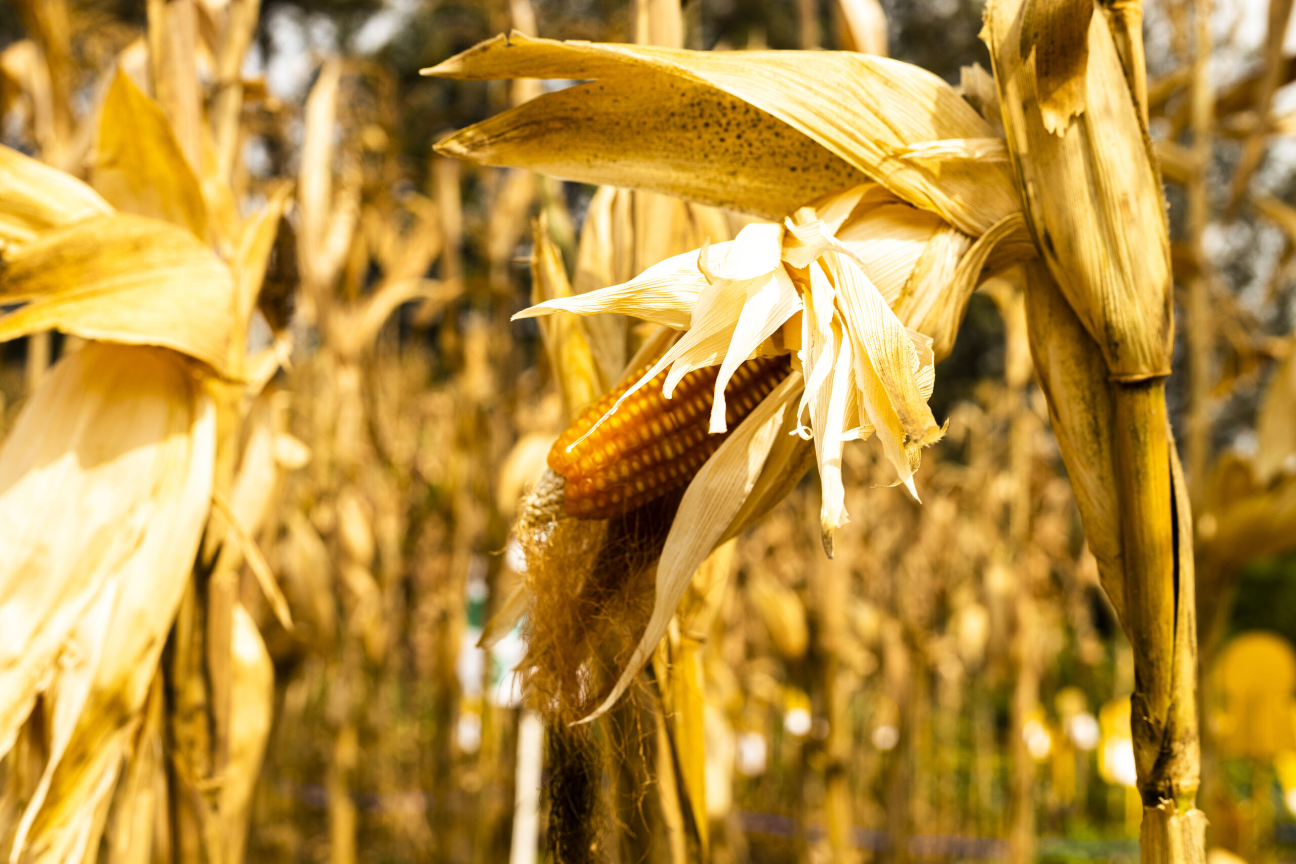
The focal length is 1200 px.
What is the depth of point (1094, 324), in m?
0.421
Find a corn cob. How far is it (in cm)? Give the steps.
Position in the image: (652, 437)
Edge pixels: (564, 491), (787, 359)
Apparent span = √((787 - 564)² + (491 - 359)²) = 259 px
Physical span ≈ 9.3 cm
Depth = focal length × physical span / apparent span = 1200 × 9.3 / 259 = 43.1 cm
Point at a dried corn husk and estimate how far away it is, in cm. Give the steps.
Position in the image: (745, 126)
Edge pixels: (429, 74), (1005, 167)
Apparent span = √((1005 - 429)² + (167 - 74)²) = 583 px
Physical span ≈ 22.0 cm
Depth = focal length × physical span / apparent span = 1200 × 22.0 / 583 = 45.3 cm
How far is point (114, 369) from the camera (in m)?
0.578
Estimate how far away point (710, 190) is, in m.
0.479
